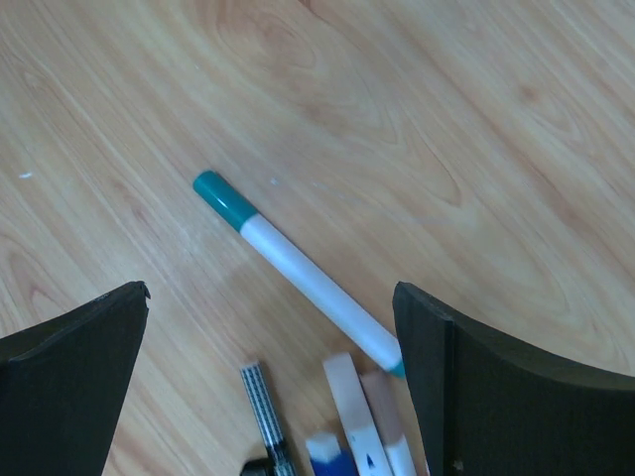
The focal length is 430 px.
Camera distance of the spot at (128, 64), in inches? 7.7 inches
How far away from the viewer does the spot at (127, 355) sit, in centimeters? 12.8 centimeters
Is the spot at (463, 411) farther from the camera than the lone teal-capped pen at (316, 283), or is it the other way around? the lone teal-capped pen at (316, 283)
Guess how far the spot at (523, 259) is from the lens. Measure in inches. 7.2 inches
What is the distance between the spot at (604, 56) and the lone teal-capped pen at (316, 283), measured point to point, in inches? 5.9 inches
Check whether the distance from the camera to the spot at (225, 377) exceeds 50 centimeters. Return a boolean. false
